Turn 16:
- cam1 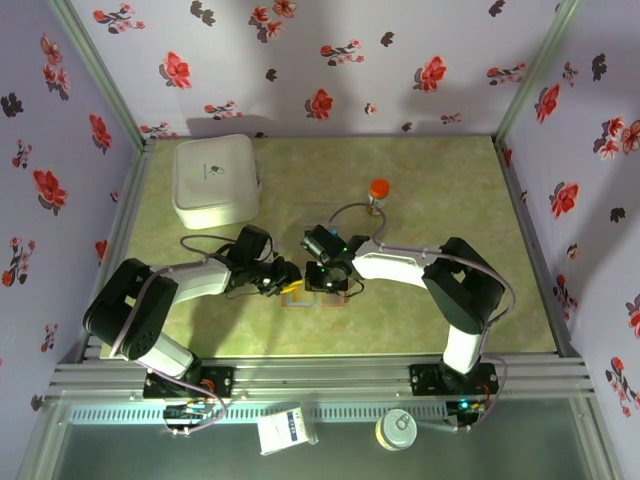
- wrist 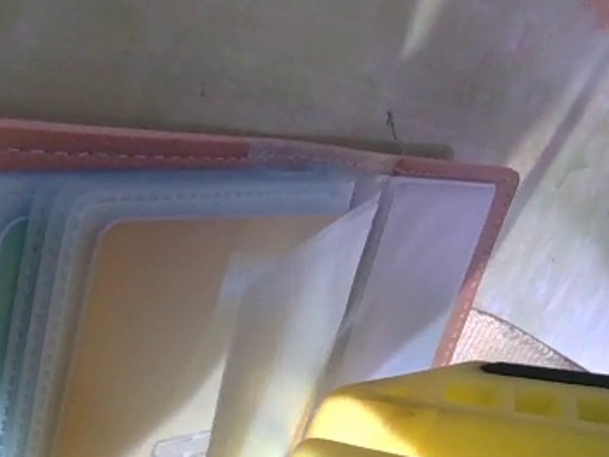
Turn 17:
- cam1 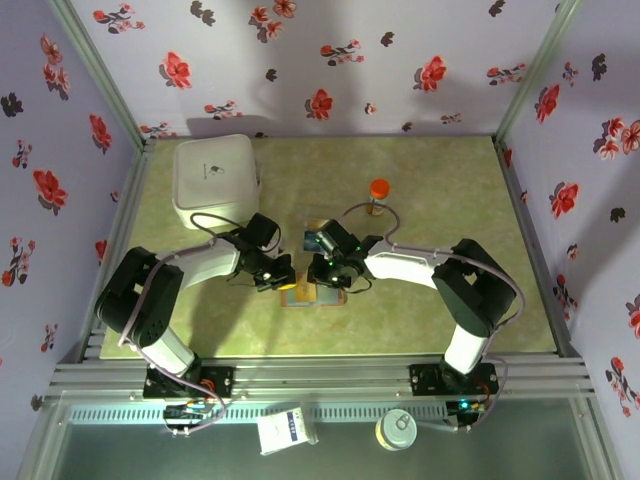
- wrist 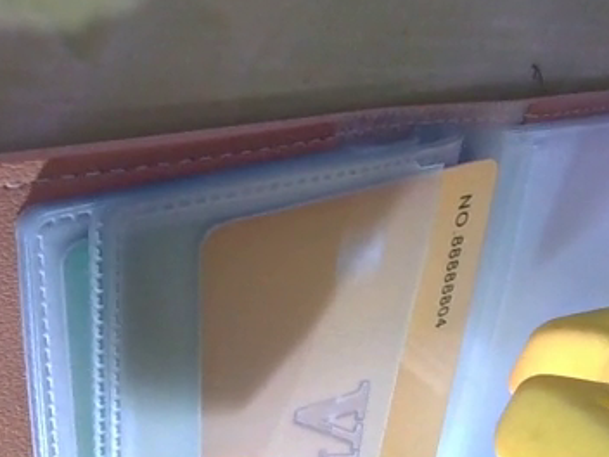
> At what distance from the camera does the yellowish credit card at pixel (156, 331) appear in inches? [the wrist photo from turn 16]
The yellowish credit card at pixel (156, 331) sits about 3.5 inches away.
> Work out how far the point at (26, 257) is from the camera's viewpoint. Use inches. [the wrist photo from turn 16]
I'd estimate 2.8 inches.
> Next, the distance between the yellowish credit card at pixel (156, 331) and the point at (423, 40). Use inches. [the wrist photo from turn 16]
That's roughly 3.3 inches.
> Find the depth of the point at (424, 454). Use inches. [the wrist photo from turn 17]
Around 5.6 inches.
